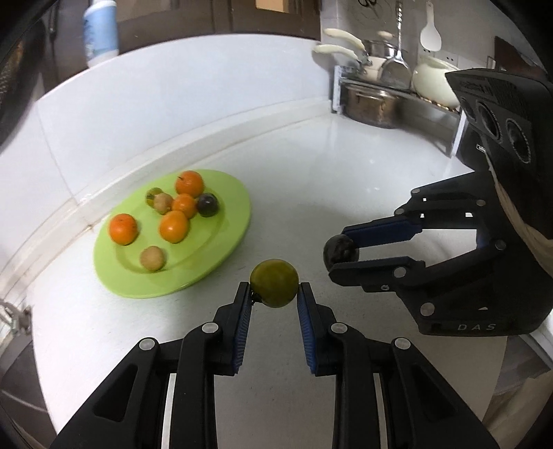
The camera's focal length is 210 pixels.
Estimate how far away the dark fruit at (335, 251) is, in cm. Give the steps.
Physical size ≈ 2.5 cm
Endpoints: (322, 257), (354, 244)
Apparent size = √((354 − 322)² + (257 − 244)²) = 35 px
Distance = focal length × physical size ÷ apparent size = 210 × 2.5 ÷ 35 = 15.0 cm
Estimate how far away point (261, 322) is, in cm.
16.6
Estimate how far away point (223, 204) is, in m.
0.257
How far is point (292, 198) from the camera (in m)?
0.277
